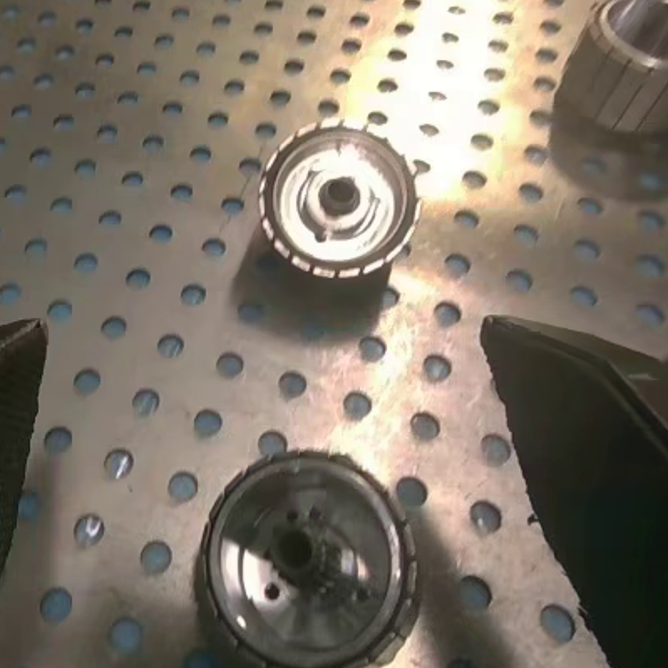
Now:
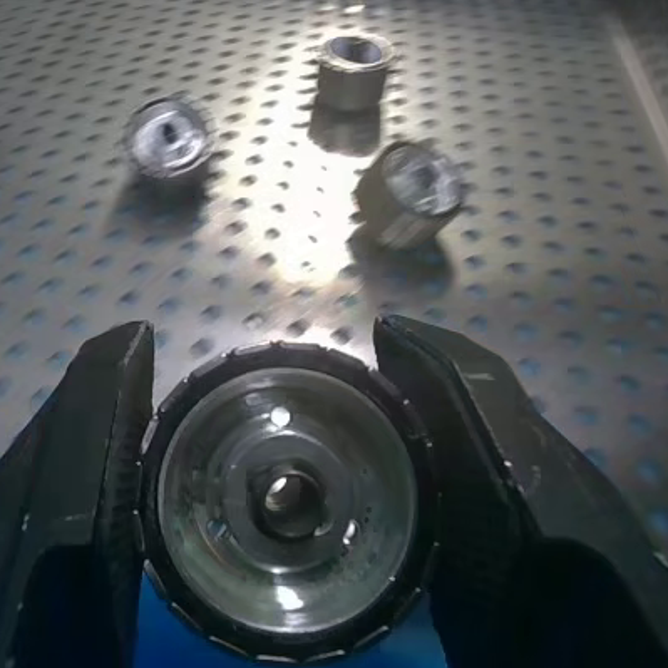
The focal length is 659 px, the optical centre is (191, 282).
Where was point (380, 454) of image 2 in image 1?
on the gripper
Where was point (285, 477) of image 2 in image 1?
moved
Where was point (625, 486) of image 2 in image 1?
out of view
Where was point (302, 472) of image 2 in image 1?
moved
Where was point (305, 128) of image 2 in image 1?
[549, 149]
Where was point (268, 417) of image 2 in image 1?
moved
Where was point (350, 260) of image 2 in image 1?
hidden
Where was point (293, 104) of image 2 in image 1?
[527, 101]
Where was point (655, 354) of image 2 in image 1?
out of view
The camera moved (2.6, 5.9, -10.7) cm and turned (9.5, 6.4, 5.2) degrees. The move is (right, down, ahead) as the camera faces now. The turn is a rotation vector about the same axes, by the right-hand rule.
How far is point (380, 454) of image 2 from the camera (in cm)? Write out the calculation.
In image 1: it moves with the camera, so can't triangulate
Depth by eye ≈ 8.1 cm
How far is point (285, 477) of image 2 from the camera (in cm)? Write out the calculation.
In image 1: it moved, so can't triangulate
Depth by eye ≈ 8.2 cm
